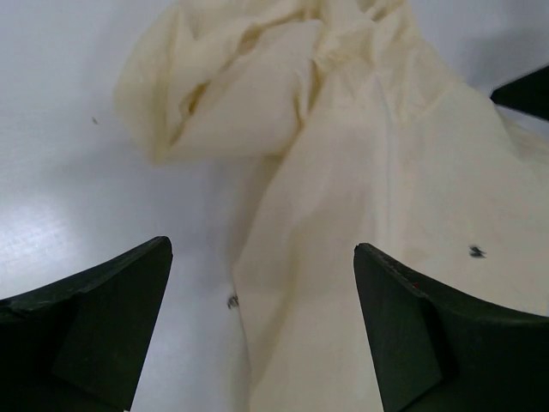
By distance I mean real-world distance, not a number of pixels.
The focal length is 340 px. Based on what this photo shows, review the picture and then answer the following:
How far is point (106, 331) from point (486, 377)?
3.68 inches

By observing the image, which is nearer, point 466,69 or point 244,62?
point 244,62

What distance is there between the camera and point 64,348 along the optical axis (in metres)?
0.076

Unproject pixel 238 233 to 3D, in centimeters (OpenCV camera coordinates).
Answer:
(-2.8, 1.9, 26.4)

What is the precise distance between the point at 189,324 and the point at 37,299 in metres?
0.185

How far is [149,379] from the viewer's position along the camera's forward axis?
9.61 inches

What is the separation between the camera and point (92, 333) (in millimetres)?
88

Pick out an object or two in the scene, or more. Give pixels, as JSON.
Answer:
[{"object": "jacket", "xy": [386, 172]}]

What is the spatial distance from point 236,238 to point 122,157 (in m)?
0.100

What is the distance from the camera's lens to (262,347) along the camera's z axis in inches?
10.52

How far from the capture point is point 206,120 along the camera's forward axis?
8.64 inches

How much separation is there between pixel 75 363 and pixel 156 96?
18.5 cm

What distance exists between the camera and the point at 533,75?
28.6 cm

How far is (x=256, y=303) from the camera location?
0.871 ft

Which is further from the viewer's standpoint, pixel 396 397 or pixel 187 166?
pixel 187 166

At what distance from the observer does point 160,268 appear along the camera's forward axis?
0.140m

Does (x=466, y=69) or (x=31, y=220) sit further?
(x=466, y=69)

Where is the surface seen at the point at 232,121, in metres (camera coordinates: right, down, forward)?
(-0.028, -0.059, 0.226)
